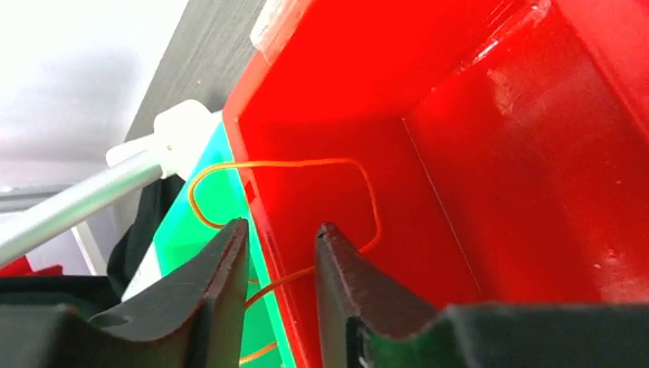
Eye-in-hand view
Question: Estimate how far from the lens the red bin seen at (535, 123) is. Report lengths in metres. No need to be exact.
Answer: Around 0.16 m

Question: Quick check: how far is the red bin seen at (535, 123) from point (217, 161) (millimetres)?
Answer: Around 114 mm

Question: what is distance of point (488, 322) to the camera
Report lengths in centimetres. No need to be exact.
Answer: Around 4 cm

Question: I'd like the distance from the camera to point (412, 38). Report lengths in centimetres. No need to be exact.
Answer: Around 16 cm

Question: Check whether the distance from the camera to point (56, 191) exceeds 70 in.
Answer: No

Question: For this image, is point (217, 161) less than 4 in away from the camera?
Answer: No

